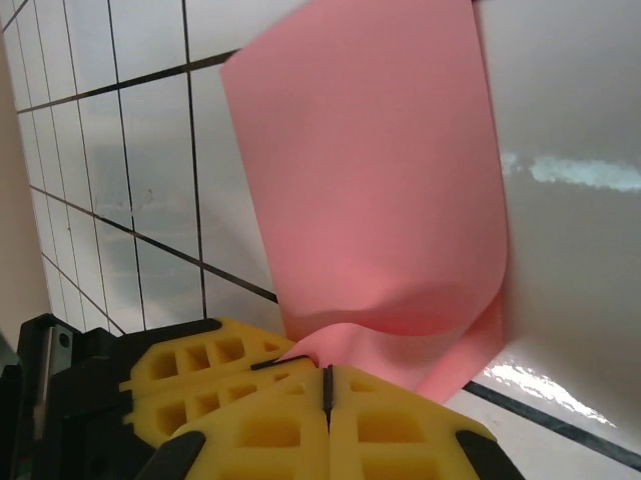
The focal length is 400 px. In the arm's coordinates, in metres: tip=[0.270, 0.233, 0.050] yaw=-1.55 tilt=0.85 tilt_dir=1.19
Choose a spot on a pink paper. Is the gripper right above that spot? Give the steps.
Pink paper: pixel (359, 100)
Spot straight below the gripper: (420, 342)
Gap right in the picture ≈ -0.021 m
Gap up in the picture ≈ 0.072 m
Picture right, in the arm's axes = (cos(yaw), sin(yaw)) = (cos(-1.55), sin(-1.55)) = (0.021, -1.000)
Picture up, in the arm's axes = (-sin(yaw), cos(yaw)) = (1.000, 0.021)
Move = gap right × picture right + gap up × picture up = -0.021 × (0.021, -1.000) + 0.072 × (1.000, 0.021) = (0.072, 0.023) m
Target = tip + move = (0.270, 0.233) + (0.072, 0.023) = (0.342, 0.256) m
Distance to move = √(0.072² + 0.023²) = 0.076 m
Lined up (within 0.02 m)? 0.076 ≥ 0.02, so no
